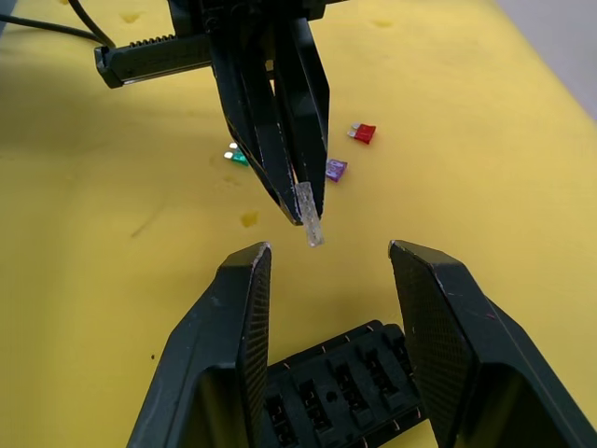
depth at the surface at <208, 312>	6.7 centimetres
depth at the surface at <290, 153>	11.7 centimetres
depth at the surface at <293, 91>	12.1 centimetres
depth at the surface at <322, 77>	12.5 centimetres
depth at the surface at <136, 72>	14.3 centimetres
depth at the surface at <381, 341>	17.0 centimetres
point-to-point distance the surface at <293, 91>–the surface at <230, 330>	8.5 centimetres
